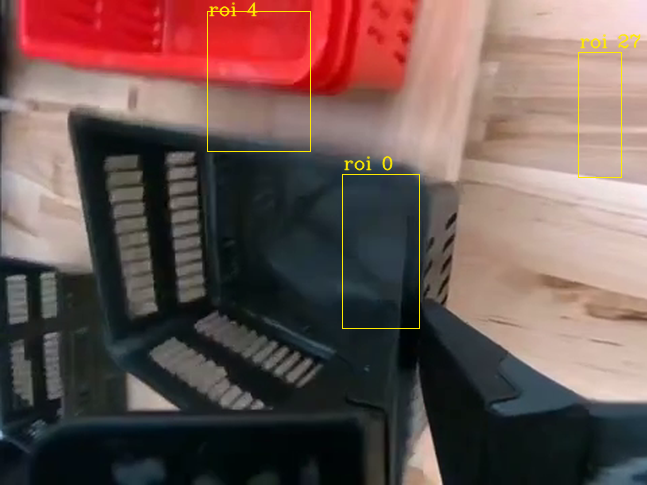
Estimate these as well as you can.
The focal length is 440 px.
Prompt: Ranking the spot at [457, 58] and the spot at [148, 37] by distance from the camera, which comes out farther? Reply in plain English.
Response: Ranking the spot at [457, 58] and the spot at [148, 37] by depth, the farther comes out as the spot at [148, 37].

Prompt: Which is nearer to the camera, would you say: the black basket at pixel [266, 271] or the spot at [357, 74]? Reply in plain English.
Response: When the black basket at pixel [266, 271] and the spot at [357, 74] are compared by distance to the camera, the closer is the spot at [357, 74].

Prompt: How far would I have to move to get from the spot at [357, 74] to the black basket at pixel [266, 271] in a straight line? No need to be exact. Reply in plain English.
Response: Between the spot at [357, 74] and the black basket at pixel [266, 271], the distance is 94 millimeters.

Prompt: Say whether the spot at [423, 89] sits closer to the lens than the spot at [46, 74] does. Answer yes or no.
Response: Yes

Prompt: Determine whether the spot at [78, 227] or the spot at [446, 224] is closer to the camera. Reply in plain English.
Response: Of the spot at [78, 227] and the spot at [446, 224], the camera is closer to the spot at [446, 224].

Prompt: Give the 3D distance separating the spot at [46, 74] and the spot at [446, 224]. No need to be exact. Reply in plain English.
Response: Straight-line distance, the spot at [46, 74] to the spot at [446, 224]: 435 millimeters.

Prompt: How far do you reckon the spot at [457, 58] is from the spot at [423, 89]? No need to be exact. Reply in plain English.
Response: A straight line from the spot at [457, 58] to the spot at [423, 89] would be 16 millimeters long.

